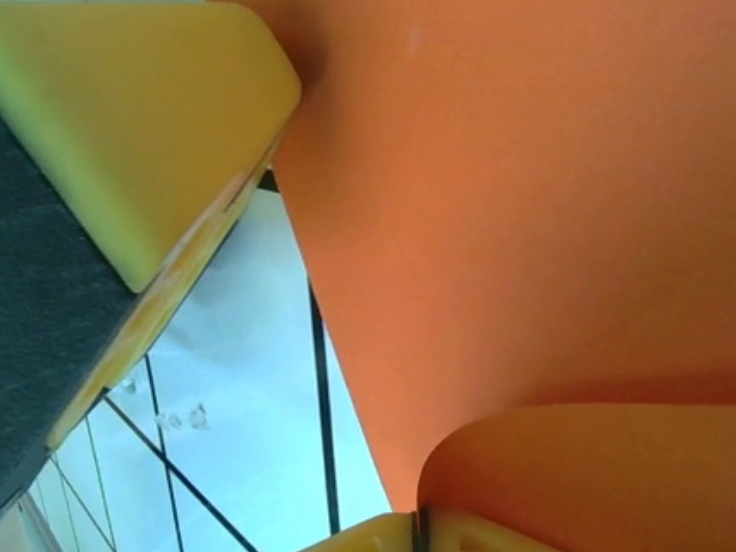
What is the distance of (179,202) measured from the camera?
79mm

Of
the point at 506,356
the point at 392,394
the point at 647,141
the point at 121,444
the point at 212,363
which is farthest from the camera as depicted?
the point at 121,444

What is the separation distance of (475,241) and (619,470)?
3.2 cm

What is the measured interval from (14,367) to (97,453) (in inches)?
10.04

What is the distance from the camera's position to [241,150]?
0.09m

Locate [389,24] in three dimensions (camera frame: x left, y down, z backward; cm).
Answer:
(-0.3, -3.3, -9.0)

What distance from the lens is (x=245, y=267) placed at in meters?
0.14

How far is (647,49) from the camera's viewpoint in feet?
0.20

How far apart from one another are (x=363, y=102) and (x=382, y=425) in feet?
0.17

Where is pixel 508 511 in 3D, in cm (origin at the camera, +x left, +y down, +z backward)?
(-1.8, 3.1, -8.6)

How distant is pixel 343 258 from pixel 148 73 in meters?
0.04

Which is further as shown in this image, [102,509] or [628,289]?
[102,509]

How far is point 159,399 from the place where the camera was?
21.3 centimetres

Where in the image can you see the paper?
(631,138)

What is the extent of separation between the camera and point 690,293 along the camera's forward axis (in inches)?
2.51

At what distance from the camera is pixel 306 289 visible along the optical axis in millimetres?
124

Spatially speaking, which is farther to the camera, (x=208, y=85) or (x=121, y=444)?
(x=121, y=444)

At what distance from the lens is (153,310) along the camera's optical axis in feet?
0.32
